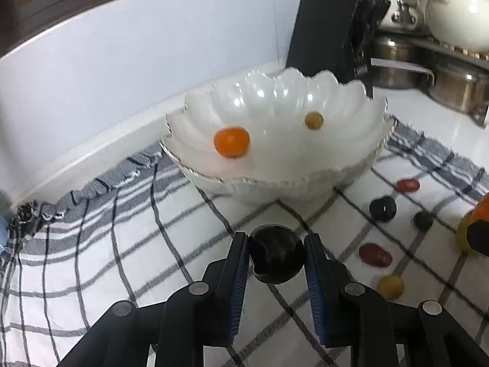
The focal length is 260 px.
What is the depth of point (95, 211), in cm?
28.7
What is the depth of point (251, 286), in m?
0.209
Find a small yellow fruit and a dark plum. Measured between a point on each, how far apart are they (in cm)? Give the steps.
Small yellow fruit: at (390, 287), depth ~ 17.8 cm
Dark plum: at (276, 253), depth ~ 11.2 cm
Gap in the image plane ~ 10.6 cm
Depth gap = 17.8 - 11.2 = 6.6 cm
Straight-line distance = sqrt(gap in the image plane**2 + depth gap**2) = sqrt(10.6**2 + 6.6**2) = 12.5 cm
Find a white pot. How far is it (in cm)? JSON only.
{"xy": [463, 19], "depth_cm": 29.4}
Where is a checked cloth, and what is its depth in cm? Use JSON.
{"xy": [110, 225], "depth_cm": 26.9}
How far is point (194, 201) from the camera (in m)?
0.294
